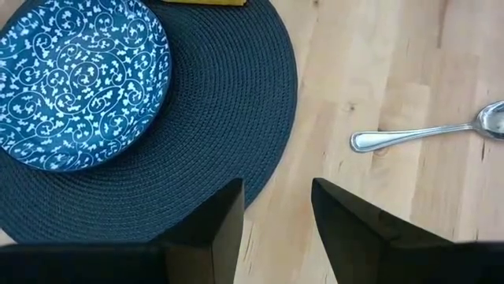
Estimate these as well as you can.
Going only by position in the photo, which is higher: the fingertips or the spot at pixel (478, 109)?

The spot at pixel (478, 109)

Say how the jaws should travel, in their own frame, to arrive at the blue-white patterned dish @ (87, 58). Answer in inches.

left by 8.1, up by 1.8, forward by 8.4

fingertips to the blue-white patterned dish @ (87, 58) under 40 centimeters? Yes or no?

Yes

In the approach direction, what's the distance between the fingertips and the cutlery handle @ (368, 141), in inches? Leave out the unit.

5.6

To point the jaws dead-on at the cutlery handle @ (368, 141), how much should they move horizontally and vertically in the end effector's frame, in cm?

right by 10.3, down by 3.1

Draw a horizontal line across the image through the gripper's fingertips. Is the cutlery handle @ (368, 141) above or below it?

Above

